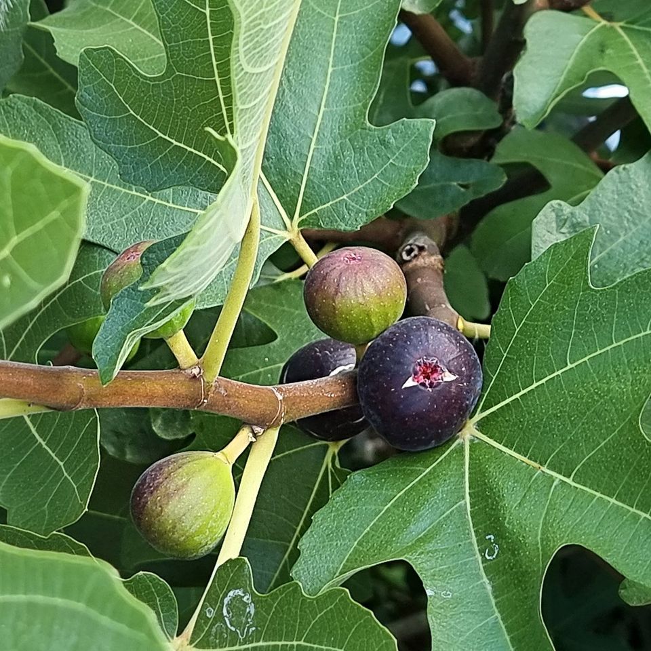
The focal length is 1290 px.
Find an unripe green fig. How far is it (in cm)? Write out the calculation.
Location: (184, 503)
Opposite edges: (155, 548), (219, 453)
Apparent size = sqrt((219 - 155)**2 + (548 - 453)**2) = 115 px
True size ~ 3.9 cm
Distance from the camera = focal length * true size / apparent size = 1290 * 3.9 / 115 = 43.7 cm
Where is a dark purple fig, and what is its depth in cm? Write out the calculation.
Location: (418, 383)
Opposite edges: (398, 448), (437, 319)
Apparent size = sqrt((437 - 398)**2 + (448 - 319)**2) = 135 px
True size ~ 4.8 cm
Distance from the camera = focal length * true size / apparent size = 1290 * 4.8 / 135 = 45.9 cm
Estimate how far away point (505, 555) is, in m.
0.468
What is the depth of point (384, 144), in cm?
52.3
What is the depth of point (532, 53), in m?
0.570
